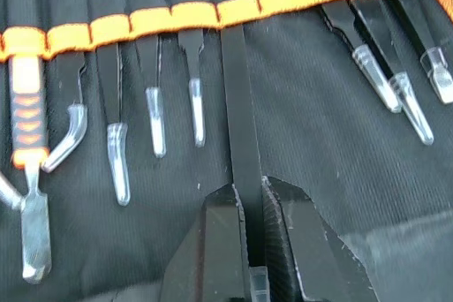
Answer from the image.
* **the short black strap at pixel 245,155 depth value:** 110 mm
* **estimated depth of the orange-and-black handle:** 122 mm
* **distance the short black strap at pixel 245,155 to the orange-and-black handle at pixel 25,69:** 83 mm
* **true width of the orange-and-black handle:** 11 mm
